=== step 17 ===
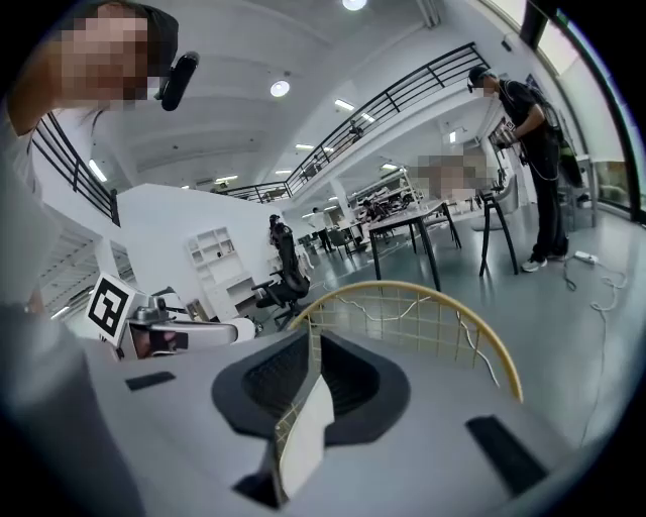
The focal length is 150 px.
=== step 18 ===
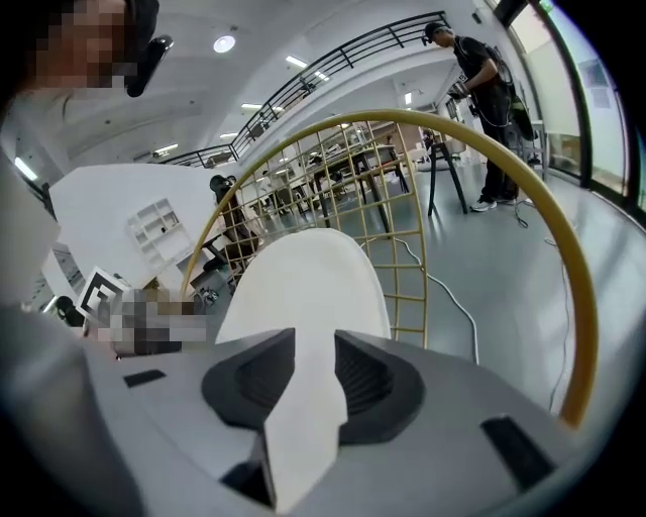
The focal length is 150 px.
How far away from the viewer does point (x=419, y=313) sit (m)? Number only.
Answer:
0.57
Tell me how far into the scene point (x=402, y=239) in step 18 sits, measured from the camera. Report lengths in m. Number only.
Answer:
1.10
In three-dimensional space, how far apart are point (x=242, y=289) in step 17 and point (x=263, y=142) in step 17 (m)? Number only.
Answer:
5.43
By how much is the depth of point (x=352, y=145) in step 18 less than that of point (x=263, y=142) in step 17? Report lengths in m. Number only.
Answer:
1.76
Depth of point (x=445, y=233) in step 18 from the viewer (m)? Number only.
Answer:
0.91
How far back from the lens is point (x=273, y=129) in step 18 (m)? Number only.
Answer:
3.39
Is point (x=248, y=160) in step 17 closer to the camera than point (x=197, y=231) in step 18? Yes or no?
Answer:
No
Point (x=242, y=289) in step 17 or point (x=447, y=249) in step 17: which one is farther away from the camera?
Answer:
point (x=242, y=289) in step 17
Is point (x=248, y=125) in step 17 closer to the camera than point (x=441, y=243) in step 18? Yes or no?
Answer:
No
